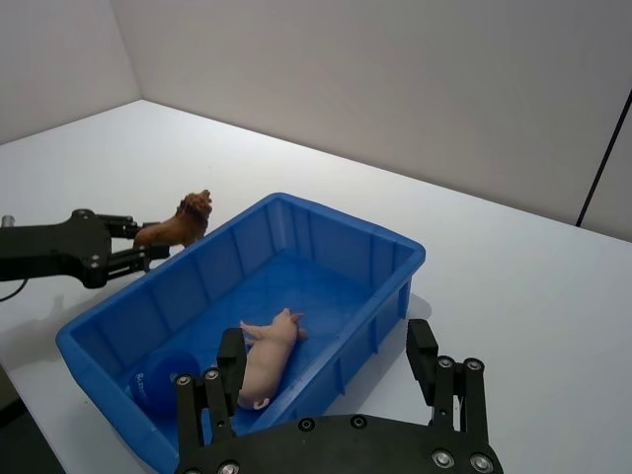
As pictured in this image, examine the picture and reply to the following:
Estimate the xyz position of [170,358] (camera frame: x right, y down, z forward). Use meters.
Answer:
(-0.108, 0.092, 0.292)

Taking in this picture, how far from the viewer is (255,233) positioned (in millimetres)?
401

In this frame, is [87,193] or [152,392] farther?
[87,193]

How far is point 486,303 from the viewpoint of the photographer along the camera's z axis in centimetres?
36.3

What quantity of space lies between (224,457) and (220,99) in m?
0.737

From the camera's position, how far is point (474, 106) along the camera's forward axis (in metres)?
0.456

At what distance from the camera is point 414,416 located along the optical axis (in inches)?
11.12

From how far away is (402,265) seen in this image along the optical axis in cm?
30.9

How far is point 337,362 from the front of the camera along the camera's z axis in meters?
0.267

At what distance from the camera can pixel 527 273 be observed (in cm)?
38.9

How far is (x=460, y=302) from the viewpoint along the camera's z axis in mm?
367

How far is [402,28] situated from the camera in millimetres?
464

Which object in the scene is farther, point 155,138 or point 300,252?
point 155,138

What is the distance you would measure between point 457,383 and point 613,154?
14.76 inches

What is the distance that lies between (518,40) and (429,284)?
0.266 metres

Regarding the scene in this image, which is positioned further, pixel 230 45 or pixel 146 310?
pixel 230 45

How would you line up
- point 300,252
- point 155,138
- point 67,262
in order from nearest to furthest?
point 67,262 → point 300,252 → point 155,138

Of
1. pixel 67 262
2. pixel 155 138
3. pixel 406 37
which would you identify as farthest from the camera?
pixel 155 138

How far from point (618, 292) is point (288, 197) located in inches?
12.87

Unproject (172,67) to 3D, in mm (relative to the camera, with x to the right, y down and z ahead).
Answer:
(-293, -351, 799)

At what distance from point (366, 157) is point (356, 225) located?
0.267m

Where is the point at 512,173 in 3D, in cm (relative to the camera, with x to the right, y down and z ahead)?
(23.9, -7.8, 46.7)

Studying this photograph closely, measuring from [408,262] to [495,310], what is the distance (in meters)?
0.112
